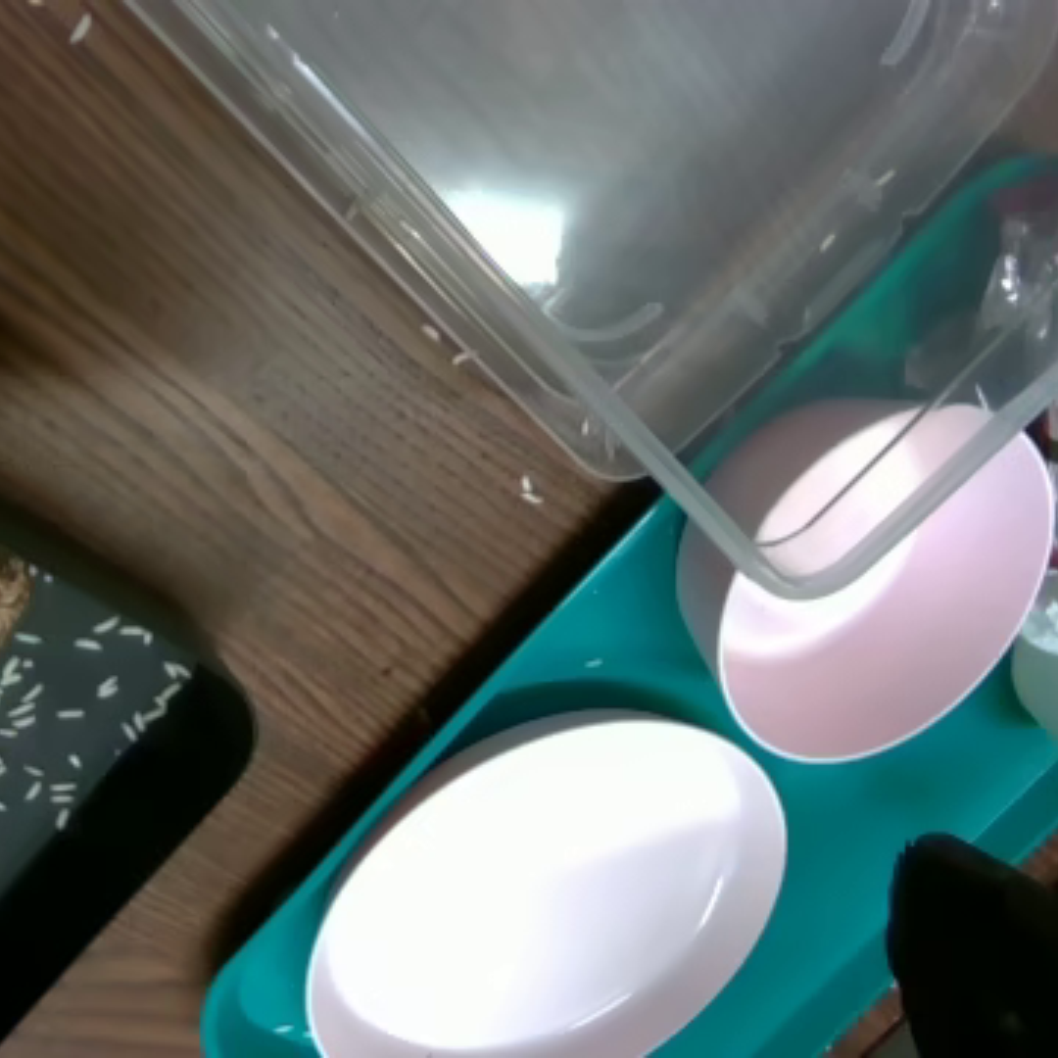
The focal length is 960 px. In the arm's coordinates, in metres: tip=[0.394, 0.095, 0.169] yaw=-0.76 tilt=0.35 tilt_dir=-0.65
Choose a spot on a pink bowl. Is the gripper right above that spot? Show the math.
Pink bowl: at (841, 671)
Where the gripper would land: (205, 400)
Error right in the image ≈ 0.205 m
Error up in the image ≈ -0.107 m
Image right, in the arm's axes = (cos(yaw), sin(yaw)) = (cos(-0.76), sin(-0.76)) = (0.725, -0.689)
Image up, in the arm's axes = (-sin(yaw), cos(yaw)) = (0.689, 0.725)
Move = error right * image right + error up * image up = 0.205 * (0.725, -0.689) + (-0.107) * (0.689, 0.725) = (0.075, -0.219) m
Target = tip + move = (0.394, 0.095) + (0.075, -0.219) = (0.469, -0.124) m
Length of the move = sqrt(0.075^2 + (-0.219)^2) = 0.231 m
Lined up (within 0.02 m)? 0.231 >= 0.02, so no
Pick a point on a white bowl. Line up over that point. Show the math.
White bowl: at (556, 897)
Where the gripper would land: (205, 400)
Error right in the image ≈ 0.114 m
Error up in the image ≈ -0.204 m
Image right, in the arm's axes = (cos(yaw), sin(yaw)) = (cos(-0.76), sin(-0.76)) = (0.725, -0.689)
Image up, in the arm's axes = (-sin(yaw), cos(yaw)) = (0.689, 0.725)
Move = error right * image right + error up * image up = 0.114 * (0.725, -0.689) + (-0.204) * (0.689, 0.725) = (-0.058, -0.226) m
Target = tip + move = (0.394, 0.095) + (-0.058, -0.226) = (0.336, -0.131) m
Length of the move = sqrt((-0.058)^2 + (-0.226)^2) = 0.233 m
Lined up already (within 0.02 m)? 0.233 >= 0.02, so no
